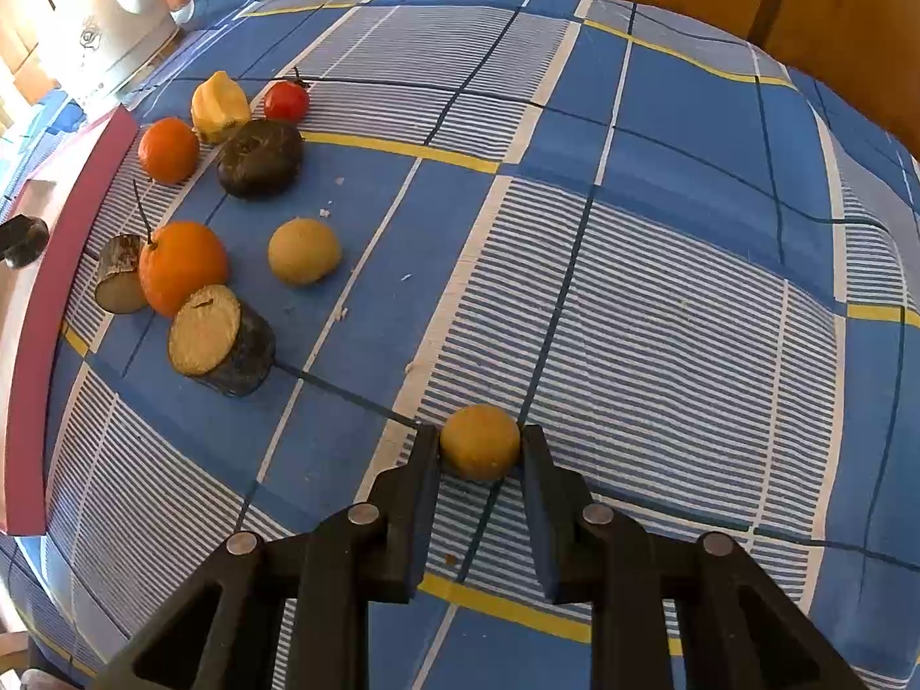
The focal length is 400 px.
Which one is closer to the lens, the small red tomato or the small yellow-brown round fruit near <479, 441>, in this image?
small yellow-brown round fruit
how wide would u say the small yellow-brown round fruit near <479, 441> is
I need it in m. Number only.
0.023
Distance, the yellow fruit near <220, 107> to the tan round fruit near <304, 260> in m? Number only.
0.138
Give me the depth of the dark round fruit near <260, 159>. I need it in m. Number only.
0.149
